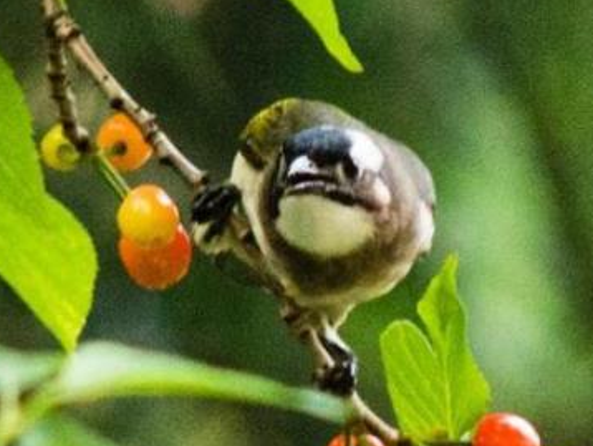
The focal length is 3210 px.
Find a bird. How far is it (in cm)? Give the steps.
Pixel: (318, 221)
Edges: (292, 98), (351, 390)
Apparent size = √((351 - 292)² + (390 - 98)²) = 298 px
Physical size ≈ 7.7 cm
Distance = focal length · physical size / apparent size = 3210 · 7.7 / 298 = 82.9 cm
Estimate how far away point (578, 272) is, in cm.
97.7
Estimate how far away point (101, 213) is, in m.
0.967
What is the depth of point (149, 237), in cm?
58.2
